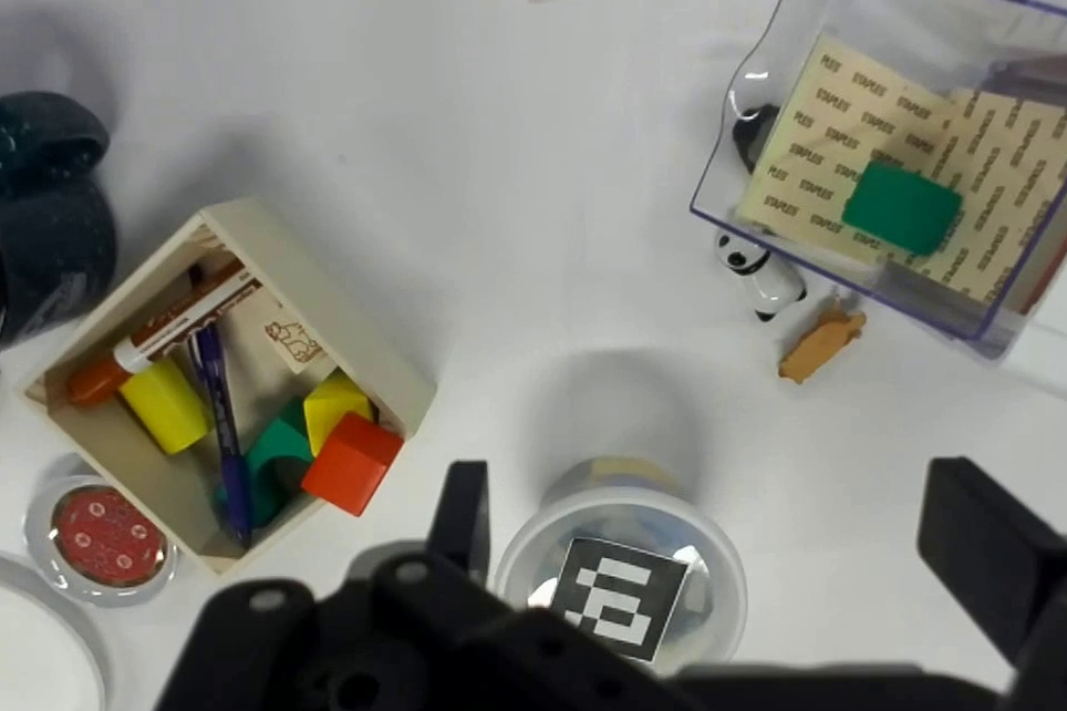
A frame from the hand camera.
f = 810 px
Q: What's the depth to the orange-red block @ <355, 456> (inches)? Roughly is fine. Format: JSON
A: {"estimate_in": 14}
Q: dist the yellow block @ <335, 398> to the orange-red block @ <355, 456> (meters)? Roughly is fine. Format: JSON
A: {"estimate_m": 0.04}
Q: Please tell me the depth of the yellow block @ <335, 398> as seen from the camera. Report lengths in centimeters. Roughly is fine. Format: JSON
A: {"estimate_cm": 37}
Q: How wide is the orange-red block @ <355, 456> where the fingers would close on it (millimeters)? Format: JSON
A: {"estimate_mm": 29}
